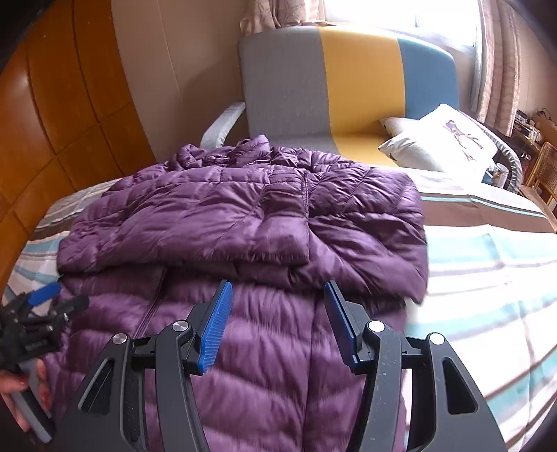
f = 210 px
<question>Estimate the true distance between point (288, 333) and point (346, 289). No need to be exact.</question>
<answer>My estimate is 57 mm.</answer>
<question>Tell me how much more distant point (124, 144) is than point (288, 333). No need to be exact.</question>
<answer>That's about 969 mm.</answer>
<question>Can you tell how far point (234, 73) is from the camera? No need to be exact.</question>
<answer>It's roughly 999 mm from the lens.</answer>
